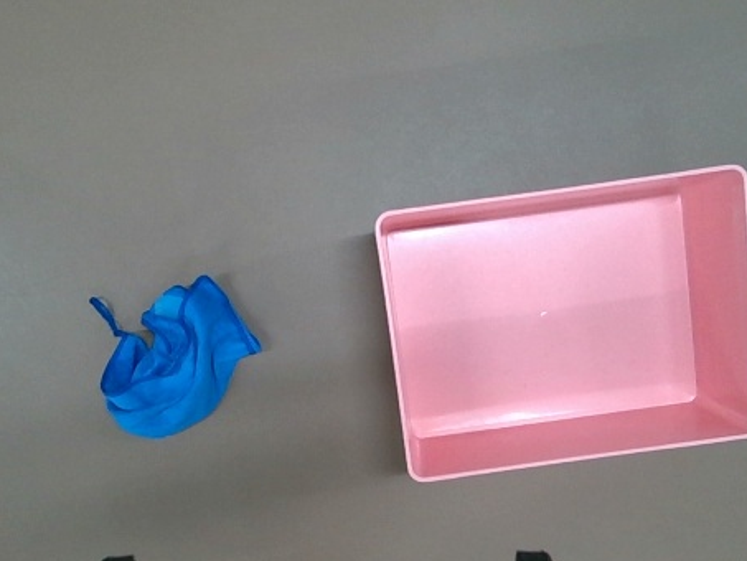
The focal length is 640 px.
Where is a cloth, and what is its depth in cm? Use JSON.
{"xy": [165, 386], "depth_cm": 62.8}
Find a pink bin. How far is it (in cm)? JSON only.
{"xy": [576, 322], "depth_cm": 64.8}
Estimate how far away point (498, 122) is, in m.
0.627
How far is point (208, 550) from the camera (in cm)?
68.4
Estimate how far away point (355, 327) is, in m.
0.653
